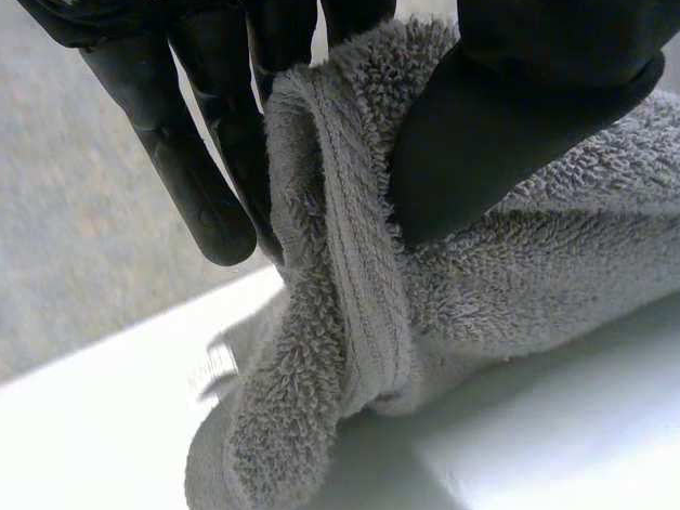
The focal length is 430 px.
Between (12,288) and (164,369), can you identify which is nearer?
(164,369)

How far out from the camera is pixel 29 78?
521 millimetres

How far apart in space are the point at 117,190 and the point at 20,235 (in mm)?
128

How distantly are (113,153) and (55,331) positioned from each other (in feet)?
0.818

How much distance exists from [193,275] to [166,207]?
0.340ft

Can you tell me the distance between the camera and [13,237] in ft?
1.750

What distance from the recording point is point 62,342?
1.854 ft

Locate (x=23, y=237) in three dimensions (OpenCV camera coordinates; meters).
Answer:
(-0.401, -0.022, 0.537)

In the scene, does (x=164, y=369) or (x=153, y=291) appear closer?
(x=164, y=369)

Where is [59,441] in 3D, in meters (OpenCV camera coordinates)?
(-0.255, 0.170, 0.384)

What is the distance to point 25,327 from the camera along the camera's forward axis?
0.548m

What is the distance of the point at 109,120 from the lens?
0.557 m

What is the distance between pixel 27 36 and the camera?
0.515m

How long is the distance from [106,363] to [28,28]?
16.35 inches

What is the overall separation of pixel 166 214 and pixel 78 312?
174 millimetres

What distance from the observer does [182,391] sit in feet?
1.306

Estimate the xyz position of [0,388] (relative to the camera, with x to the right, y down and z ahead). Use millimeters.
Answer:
(-426, 167, 530)

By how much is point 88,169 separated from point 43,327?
0.216 metres

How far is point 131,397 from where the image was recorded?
0.416 meters

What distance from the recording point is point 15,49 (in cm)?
51.2
